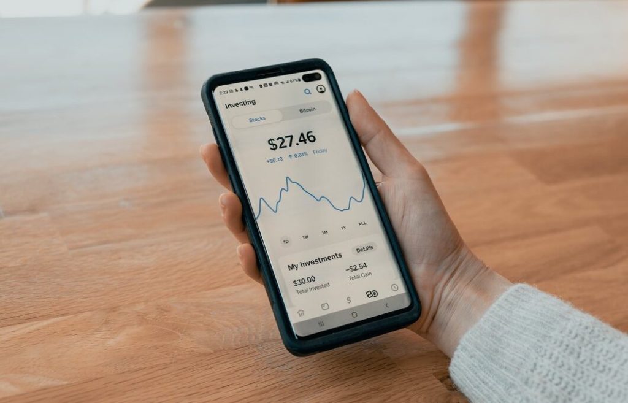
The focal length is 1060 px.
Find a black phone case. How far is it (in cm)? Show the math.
Position in the image: (256, 240)
Edge pixels: (246, 72), (354, 340)
Apparent size = √((354 − 246)² + (340 − 72)²) = 289 px
Actual size ≈ 14.9 cm
Depth = focal length × actual size ÷ apparent size = 1060 × 14.9 ÷ 289 = 54.7 cm
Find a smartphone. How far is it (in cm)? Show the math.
Position in the image: (310, 205)
Edge pixels: (257, 69), (362, 338)
Apparent size = √((362 − 257)² + (338 − 69)²) = 289 px
Actual size ≈ 15.3 cm
Depth = focal length × actual size ÷ apparent size = 1060 × 15.3 ÷ 289 = 56.1 cm
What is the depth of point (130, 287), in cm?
56.8
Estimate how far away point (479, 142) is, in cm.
73.0
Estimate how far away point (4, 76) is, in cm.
72.3
